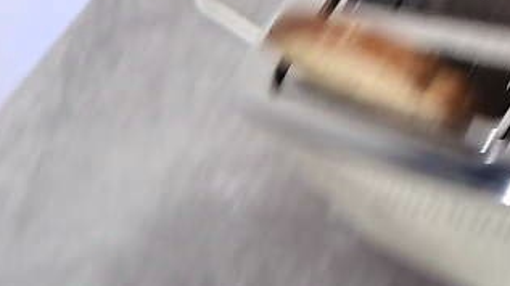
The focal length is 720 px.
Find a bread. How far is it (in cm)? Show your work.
Location: (343, 57)
Endpoints: (359, 100), (385, 38)
Span in pixels = √((385 - 359)² + (100 - 38)²) = 67 px
Real span ≈ 3.3 cm
Depth = focal length · real span / span in pixels = 720 · 3.3 / 67 = 35.5 cm
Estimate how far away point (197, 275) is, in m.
0.620
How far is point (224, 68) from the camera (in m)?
0.766
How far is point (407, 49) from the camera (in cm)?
35.8
